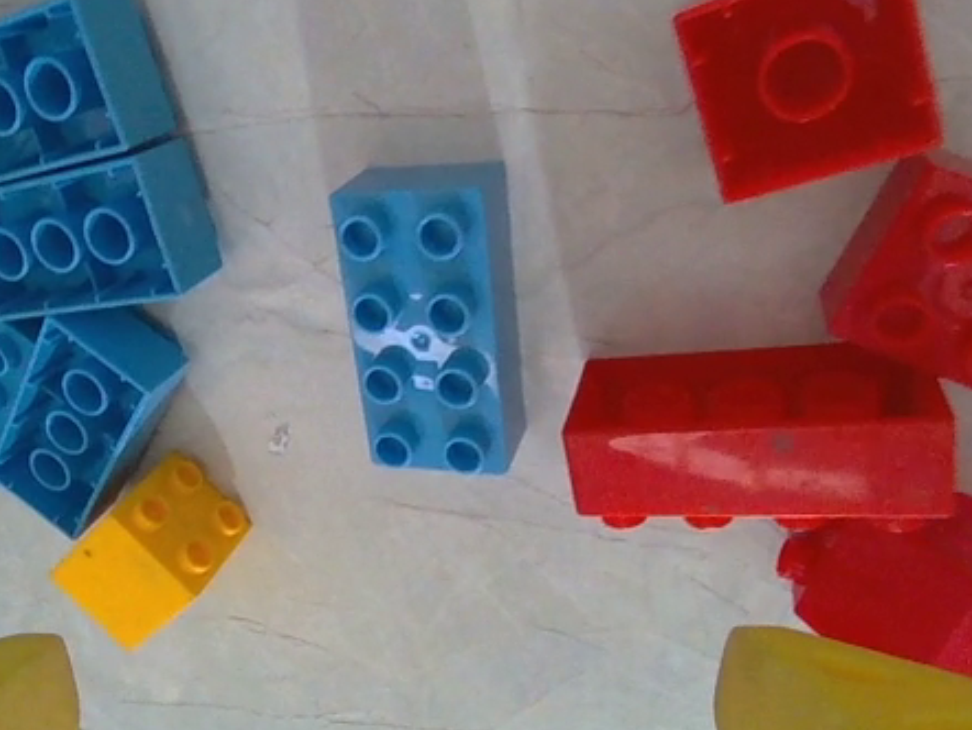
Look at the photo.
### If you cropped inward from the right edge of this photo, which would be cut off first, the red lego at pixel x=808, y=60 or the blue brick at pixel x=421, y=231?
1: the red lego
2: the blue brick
1

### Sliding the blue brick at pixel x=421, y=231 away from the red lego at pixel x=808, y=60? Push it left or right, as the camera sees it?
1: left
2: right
1

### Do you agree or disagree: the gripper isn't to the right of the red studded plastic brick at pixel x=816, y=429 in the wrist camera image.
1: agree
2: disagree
1

